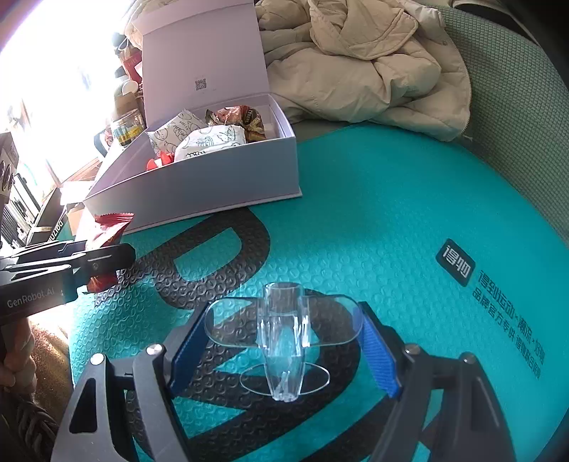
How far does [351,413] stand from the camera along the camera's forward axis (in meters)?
0.093

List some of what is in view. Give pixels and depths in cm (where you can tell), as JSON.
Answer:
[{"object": "teal mat", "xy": [373, 213], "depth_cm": 18.4}, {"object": "clear plastic stand", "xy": [285, 338]}, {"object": "red packet", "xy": [108, 230], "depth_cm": 13.1}]

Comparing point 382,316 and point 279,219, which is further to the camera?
point 279,219

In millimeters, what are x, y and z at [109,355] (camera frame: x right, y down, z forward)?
(-137, 86, 115)

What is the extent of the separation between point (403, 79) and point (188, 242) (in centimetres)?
37.8

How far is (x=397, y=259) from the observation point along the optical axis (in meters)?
0.153

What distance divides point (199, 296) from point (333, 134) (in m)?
0.283

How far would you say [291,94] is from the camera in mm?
299

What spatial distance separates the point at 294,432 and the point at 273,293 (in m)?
0.085

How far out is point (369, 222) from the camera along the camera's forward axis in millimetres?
178

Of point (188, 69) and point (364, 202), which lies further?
point (188, 69)

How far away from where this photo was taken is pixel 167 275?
6.31 inches

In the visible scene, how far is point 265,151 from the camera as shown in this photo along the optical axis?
16.1 centimetres

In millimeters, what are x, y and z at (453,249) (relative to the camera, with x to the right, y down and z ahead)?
(155, 3, 153)

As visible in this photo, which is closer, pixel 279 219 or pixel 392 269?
pixel 392 269

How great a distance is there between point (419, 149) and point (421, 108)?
89 millimetres

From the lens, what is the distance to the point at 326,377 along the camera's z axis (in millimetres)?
109

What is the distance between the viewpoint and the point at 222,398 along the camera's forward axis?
10.5 centimetres
